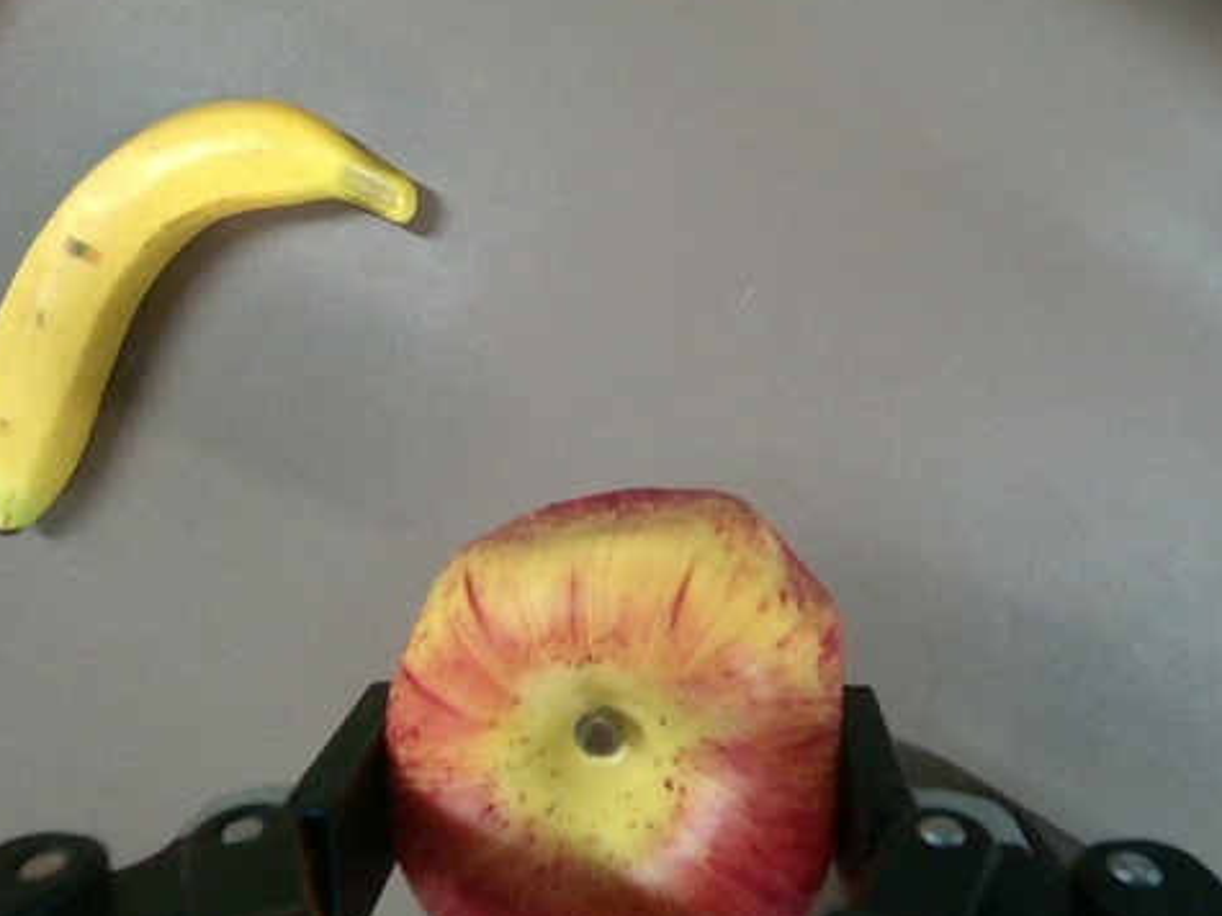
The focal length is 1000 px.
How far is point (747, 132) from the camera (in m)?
0.37
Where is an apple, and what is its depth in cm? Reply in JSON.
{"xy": [613, 698], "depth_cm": 12.9}
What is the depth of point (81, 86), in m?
0.37
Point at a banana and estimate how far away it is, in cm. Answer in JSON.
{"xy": [207, 163], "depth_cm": 33.7}
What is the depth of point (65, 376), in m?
0.34
